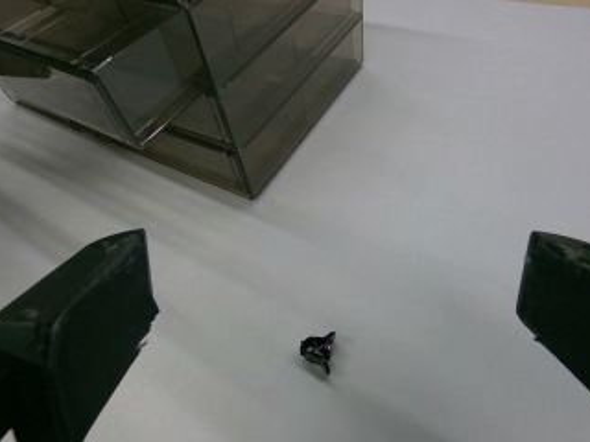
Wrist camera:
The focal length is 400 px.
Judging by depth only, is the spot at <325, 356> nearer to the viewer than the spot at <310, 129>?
Yes.
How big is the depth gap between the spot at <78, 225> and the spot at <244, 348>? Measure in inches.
About 2.2 inches.
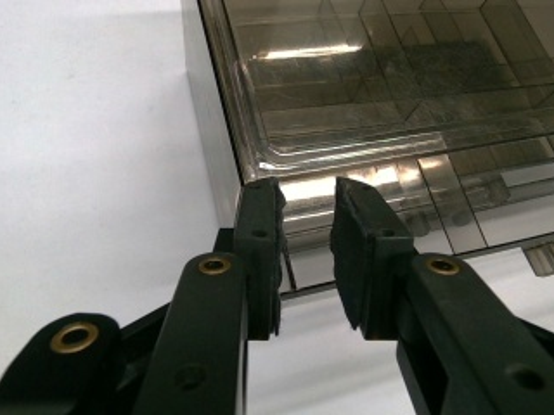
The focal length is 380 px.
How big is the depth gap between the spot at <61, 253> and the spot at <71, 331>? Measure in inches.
About 5.1 inches.
